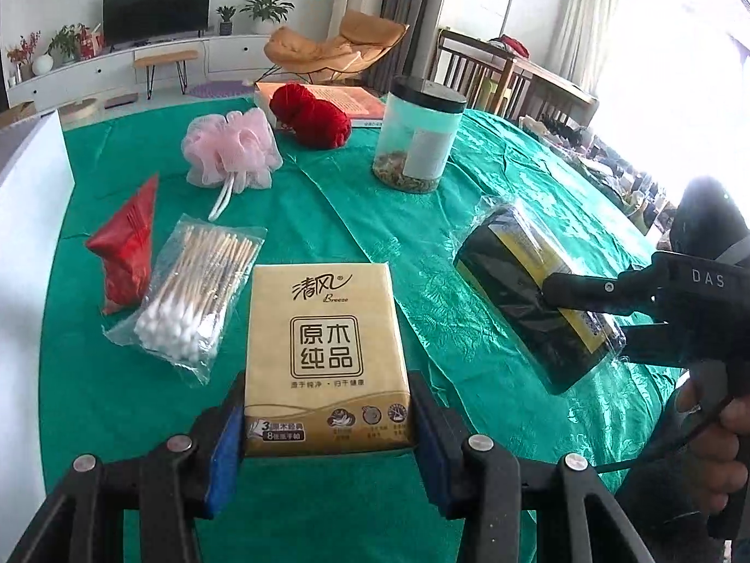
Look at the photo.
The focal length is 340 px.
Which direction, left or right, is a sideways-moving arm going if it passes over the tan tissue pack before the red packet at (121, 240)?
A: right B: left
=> B
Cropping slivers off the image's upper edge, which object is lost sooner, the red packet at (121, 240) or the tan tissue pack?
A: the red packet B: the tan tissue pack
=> A
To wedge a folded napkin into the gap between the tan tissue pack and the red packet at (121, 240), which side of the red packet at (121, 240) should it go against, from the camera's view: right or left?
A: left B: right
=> B
